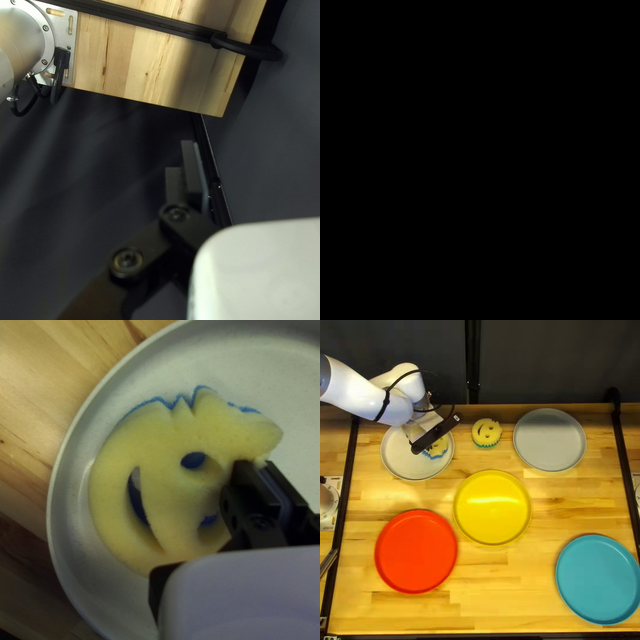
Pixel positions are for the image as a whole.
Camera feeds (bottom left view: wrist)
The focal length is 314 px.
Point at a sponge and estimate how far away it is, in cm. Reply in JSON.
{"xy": [168, 439], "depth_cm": 15.1}
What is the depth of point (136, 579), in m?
0.23
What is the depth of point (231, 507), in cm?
13.5
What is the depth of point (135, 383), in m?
0.18
